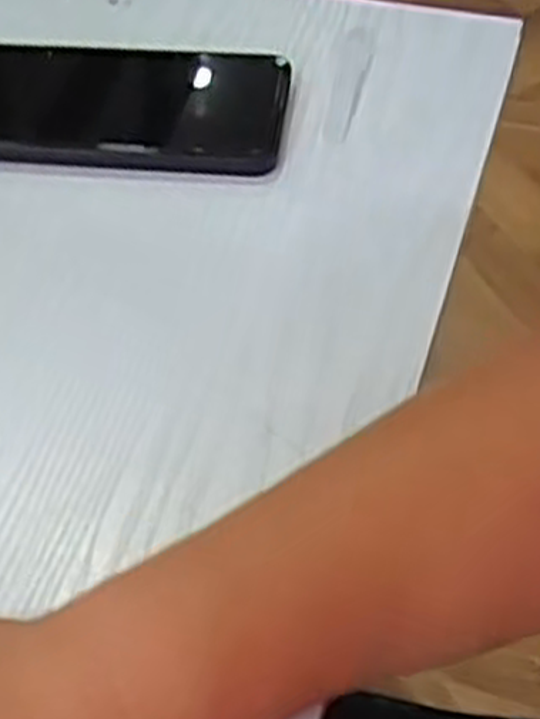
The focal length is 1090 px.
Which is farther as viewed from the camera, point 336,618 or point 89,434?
point 89,434

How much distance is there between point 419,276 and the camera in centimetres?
44.6

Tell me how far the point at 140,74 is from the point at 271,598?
0.321 metres

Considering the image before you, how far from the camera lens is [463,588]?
31.8 centimetres

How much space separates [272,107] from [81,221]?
0.389 ft

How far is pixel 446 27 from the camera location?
0.542 m

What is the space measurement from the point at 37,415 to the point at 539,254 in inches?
39.94

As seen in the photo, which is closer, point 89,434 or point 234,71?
point 89,434

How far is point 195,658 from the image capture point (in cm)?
29.2

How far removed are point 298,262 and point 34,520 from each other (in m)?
0.156

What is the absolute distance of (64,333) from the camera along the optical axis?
435 millimetres

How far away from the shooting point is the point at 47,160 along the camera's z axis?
1.624ft

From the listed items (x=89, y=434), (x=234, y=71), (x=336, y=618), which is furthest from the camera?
(x=234, y=71)

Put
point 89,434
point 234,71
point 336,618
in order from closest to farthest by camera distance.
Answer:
point 336,618, point 89,434, point 234,71

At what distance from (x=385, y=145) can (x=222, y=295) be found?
0.109 metres

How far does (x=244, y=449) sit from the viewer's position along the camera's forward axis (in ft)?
1.326

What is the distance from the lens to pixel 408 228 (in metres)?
0.463

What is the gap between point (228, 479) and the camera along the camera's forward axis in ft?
1.302

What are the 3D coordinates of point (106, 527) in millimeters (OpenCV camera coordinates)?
(-58, 60, 381)

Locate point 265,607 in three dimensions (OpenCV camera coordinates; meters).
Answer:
(-0.001, 0.069, 0.300)

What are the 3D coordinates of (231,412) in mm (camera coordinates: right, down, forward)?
(-15, 20, 415)

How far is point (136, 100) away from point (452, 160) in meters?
0.165
